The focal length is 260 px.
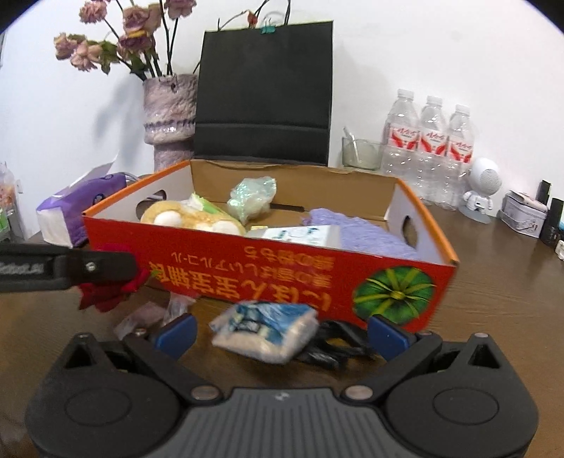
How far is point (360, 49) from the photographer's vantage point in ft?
1.309

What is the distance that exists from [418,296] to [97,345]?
18.8 cm

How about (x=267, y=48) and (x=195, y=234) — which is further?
(x=267, y=48)

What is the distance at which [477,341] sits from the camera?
7.1cm

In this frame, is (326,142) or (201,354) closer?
(201,354)

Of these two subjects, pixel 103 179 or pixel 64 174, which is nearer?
pixel 103 179

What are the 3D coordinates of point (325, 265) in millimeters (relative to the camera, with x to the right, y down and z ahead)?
(27, 8, 170)

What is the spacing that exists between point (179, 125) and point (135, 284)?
428 millimetres

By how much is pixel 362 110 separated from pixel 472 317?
0.449 meters

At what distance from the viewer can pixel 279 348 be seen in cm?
15.4

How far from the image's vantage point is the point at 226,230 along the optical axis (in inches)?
8.78

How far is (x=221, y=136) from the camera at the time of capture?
449 millimetres

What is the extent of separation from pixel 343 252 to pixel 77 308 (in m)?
0.246

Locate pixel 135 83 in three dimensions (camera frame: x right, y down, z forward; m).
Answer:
(-0.409, -0.470, 0.524)

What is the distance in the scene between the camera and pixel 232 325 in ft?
0.580

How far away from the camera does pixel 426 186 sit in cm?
47.3

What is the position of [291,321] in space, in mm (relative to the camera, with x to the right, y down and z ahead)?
(5, 44, 166)

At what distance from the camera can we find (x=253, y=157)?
0.457 meters

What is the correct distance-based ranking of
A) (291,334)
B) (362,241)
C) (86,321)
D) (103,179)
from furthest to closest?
(103,179) → (362,241) → (86,321) → (291,334)

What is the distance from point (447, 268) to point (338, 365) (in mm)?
99

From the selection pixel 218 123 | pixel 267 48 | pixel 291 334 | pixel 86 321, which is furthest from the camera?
pixel 218 123

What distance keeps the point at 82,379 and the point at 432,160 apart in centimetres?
56.3

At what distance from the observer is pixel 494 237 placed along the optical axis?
0.379m
